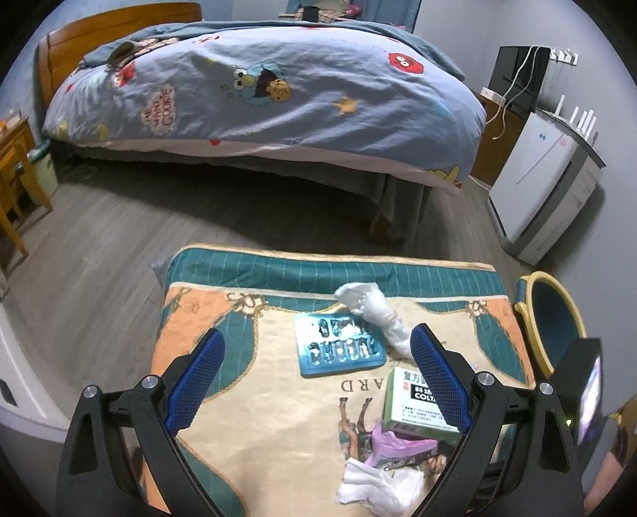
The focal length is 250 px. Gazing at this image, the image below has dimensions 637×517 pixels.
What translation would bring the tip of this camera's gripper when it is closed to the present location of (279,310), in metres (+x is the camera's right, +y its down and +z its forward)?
(-0.044, 0.019, 0.143)

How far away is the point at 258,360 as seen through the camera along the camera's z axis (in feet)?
0.767

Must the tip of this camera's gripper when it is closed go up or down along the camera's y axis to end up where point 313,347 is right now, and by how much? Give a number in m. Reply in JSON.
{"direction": "down", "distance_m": 0.053}

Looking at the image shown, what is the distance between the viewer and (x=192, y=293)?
0.265m

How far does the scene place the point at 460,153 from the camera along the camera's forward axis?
36.7 cm

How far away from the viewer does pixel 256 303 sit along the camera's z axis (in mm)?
273

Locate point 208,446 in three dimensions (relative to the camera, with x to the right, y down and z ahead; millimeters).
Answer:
(-104, 174, 165)

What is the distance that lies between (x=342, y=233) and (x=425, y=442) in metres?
0.589

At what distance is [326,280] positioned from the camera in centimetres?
29.5

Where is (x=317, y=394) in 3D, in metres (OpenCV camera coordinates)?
(-0.001, 0.132, 0.221)

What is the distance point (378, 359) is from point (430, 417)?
90 millimetres

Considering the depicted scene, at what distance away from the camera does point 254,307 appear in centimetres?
27.1

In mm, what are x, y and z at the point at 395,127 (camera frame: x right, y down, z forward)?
(142, -250, 385)

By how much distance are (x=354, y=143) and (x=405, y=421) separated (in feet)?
1.469

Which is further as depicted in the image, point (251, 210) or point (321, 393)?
point (251, 210)

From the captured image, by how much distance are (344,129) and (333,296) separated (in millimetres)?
326

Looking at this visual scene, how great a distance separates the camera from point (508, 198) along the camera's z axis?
814mm

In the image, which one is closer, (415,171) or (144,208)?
(415,171)

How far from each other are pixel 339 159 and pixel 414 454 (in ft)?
1.620

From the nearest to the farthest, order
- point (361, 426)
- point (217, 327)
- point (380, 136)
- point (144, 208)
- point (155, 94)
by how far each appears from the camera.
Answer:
point (361, 426), point (217, 327), point (380, 136), point (155, 94), point (144, 208)

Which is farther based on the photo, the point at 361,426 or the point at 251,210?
the point at 251,210

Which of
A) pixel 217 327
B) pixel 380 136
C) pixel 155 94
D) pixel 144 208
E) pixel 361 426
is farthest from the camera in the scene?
pixel 144 208

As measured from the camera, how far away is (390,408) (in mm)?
192

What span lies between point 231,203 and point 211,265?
48.5 cm

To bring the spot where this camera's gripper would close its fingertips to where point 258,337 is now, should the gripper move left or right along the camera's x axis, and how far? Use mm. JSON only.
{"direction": "left", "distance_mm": 64}

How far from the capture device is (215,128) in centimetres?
49.4

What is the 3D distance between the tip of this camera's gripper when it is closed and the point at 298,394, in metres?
0.132
